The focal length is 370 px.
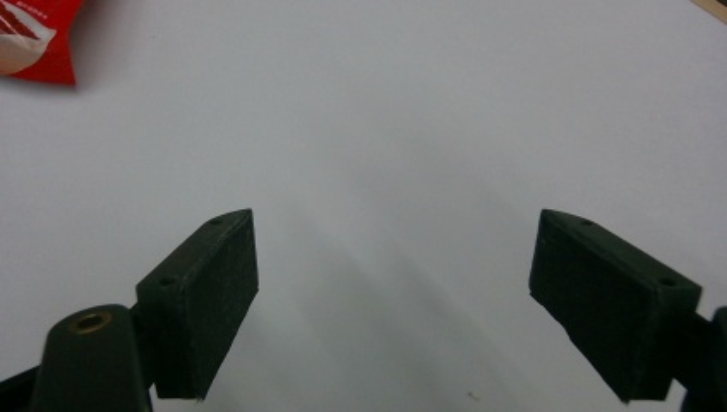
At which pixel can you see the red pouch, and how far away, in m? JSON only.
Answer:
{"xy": [35, 38], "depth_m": 0.140}

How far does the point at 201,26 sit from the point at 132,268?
12.1 cm

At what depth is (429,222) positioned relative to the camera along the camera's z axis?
0.15m

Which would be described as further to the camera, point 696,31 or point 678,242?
point 696,31

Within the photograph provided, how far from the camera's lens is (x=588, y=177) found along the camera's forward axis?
0.18 m

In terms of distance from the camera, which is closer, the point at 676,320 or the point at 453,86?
the point at 676,320

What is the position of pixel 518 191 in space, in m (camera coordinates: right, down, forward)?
(0.069, -0.006, 0.166)

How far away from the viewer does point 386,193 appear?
0.503 feet

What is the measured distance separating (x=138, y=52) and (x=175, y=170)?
0.07 meters

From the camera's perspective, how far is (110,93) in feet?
0.50

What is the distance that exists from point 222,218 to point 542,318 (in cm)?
12.0

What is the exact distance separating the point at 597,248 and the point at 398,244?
0.249ft

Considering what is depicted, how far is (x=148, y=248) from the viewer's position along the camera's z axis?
12.6 centimetres

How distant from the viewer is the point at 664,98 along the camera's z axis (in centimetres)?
21.6

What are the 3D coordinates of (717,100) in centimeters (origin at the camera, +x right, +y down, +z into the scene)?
(21.4, -6.3, 22.4)

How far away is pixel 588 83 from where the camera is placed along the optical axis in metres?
0.21

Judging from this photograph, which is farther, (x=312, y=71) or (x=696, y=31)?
(x=696, y=31)

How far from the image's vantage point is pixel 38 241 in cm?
12.1
